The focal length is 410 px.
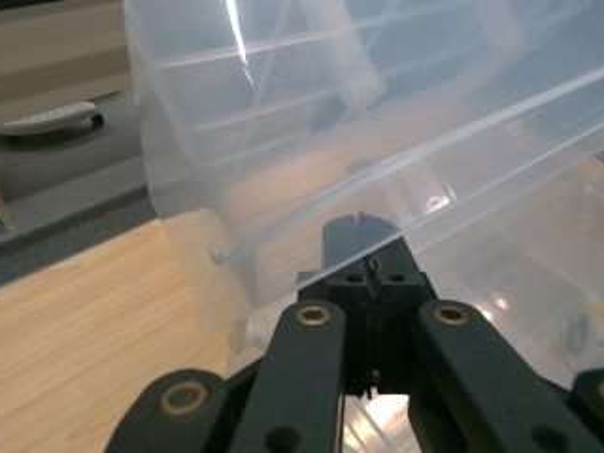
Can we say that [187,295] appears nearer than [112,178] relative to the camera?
Yes

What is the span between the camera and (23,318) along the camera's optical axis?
1.206 feet

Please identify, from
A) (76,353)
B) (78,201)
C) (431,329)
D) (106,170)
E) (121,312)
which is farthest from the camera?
(106,170)

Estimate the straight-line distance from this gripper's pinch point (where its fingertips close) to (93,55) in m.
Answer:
1.40

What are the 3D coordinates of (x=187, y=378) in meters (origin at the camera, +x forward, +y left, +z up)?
(0.061, 0.017, -0.022)

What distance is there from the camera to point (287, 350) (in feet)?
0.21

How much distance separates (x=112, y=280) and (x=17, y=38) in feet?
3.57

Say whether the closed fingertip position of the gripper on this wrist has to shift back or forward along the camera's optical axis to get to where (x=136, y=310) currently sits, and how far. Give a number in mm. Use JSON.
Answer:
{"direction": "forward", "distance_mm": 257}

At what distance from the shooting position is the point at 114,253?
0.42m

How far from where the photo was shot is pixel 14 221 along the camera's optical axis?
4.471ft

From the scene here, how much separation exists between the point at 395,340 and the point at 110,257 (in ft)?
1.31

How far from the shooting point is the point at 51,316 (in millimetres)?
369

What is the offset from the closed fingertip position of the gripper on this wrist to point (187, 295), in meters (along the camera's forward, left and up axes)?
(0.268, 0.118, -0.056)

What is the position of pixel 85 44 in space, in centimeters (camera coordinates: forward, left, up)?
(122.0, 63.7, 53.8)

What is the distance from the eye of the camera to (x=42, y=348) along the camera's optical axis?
34.5 centimetres

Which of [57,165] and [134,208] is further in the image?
[57,165]

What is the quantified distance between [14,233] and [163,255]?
3.935ft

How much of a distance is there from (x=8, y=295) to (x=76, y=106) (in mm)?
1547

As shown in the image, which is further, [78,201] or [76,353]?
[78,201]

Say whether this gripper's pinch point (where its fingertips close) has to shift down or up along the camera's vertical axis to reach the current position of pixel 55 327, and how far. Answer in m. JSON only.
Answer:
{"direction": "down", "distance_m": 0.080}

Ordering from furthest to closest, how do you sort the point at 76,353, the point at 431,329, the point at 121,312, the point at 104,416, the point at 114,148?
1. the point at 114,148
2. the point at 121,312
3. the point at 76,353
4. the point at 104,416
5. the point at 431,329

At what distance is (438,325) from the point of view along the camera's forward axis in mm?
69

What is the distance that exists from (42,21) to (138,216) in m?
0.62

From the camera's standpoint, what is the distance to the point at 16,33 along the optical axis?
111.2cm

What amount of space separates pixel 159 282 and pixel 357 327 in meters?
0.35

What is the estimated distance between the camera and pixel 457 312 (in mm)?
72

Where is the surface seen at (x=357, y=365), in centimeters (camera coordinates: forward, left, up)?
(8.0, -1.1, -2.7)
